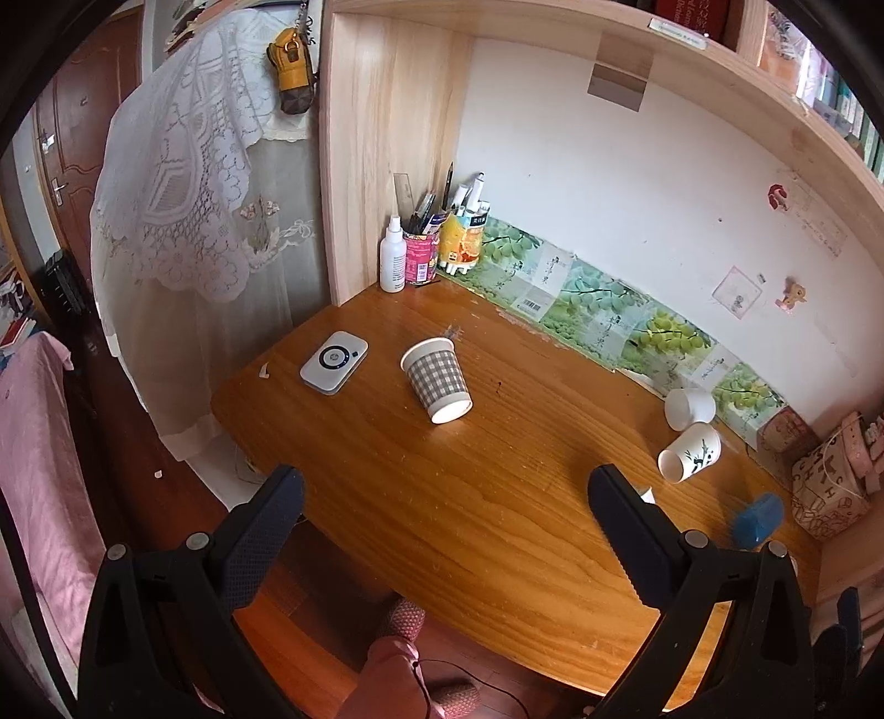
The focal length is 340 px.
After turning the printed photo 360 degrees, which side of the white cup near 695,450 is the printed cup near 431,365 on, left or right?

left

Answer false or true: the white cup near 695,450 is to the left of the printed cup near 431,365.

false

